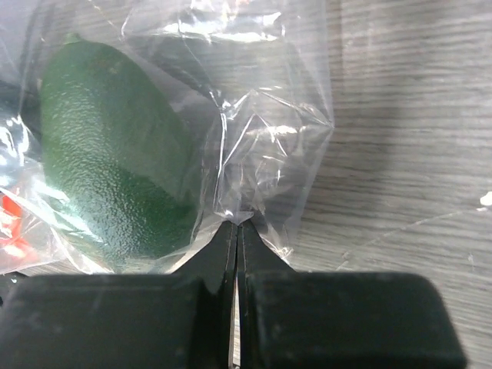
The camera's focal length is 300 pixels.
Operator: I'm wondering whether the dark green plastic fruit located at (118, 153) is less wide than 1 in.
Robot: Nope
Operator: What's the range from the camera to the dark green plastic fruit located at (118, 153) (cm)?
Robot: It's 10.3 cm away.
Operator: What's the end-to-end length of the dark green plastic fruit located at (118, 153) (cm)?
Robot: Looks like 7.7 cm.
